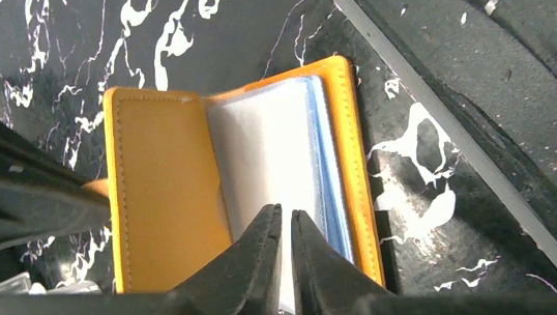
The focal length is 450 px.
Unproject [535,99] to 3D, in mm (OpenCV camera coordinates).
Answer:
(82, -18, 139)

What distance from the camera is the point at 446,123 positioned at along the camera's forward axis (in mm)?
153

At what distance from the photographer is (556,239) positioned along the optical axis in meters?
0.14

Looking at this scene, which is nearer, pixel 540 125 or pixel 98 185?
pixel 540 125

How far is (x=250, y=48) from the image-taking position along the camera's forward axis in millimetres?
206

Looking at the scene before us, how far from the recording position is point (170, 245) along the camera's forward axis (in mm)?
174

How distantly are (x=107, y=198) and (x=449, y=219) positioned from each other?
146 mm

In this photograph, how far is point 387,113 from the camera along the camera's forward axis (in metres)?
0.17

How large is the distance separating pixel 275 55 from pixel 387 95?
0.187 feet

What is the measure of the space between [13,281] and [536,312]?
49.4cm

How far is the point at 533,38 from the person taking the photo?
5.16 inches

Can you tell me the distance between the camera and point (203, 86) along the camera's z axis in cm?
23.3

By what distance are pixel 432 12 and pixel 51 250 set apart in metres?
0.39

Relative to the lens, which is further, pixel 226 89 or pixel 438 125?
pixel 226 89

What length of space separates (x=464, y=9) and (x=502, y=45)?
0.02 meters

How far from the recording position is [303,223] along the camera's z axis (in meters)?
0.12

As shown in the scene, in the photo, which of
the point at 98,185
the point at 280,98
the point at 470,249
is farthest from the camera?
the point at 98,185

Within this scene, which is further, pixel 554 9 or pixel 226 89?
pixel 226 89

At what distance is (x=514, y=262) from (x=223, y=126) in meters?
0.12

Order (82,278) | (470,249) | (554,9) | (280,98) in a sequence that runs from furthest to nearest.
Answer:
(82,278)
(280,98)
(470,249)
(554,9)

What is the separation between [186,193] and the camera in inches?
7.26

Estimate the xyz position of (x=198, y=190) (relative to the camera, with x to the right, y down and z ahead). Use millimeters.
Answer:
(-33, 14, 189)

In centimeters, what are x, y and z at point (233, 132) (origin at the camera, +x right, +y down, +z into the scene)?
(-1.9, -1.1, 19.4)
